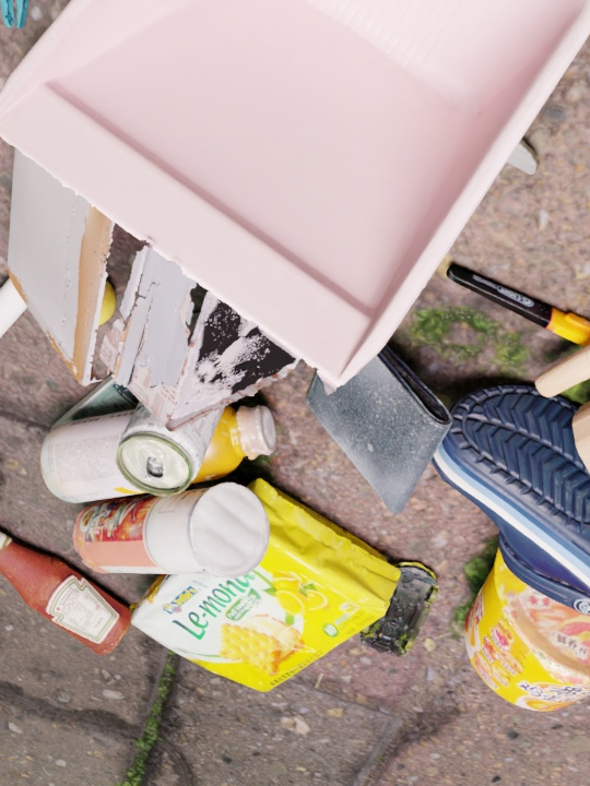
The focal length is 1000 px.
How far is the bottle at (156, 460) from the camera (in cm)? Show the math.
Edge pixels: (40, 463), (274, 440)
Real size across the view ≈ 18.7 cm
Size in pixels = √((274 − 40)² + (463 − 440)²) = 235 px
Distance from the camera = focal length × real size / size in pixels = 1000 × 18.7 / 235 = 79.6 cm
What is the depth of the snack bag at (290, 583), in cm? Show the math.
Edge pixels: (132, 622), (400, 573)
Real size across the view ≈ 24.7 cm
Size in pixels = √((400 − 132)² + (622 − 573)²) = 272 px
Distance from the camera = focal length × real size / size in pixels = 1000 × 24.7 / 272 = 90.8 cm
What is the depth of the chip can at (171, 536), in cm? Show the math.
Edge pixels: (73, 530), (269, 530)
Real size across the view ≈ 16.4 cm
Size in pixels = 269 − 73 = 196 px
Distance from the camera = focal length × real size / size in pixels = 1000 × 16.4 / 196 = 83.7 cm
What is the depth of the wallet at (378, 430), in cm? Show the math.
Edge pixels: (312, 380), (408, 502)
Real size across the view ≈ 11.1 cm
Size in pixels = √((408 − 312)² + (502 − 380)²) = 155 px
Distance from the camera = focal length × real size / size in pixels = 1000 × 11.1 / 155 = 71.6 cm
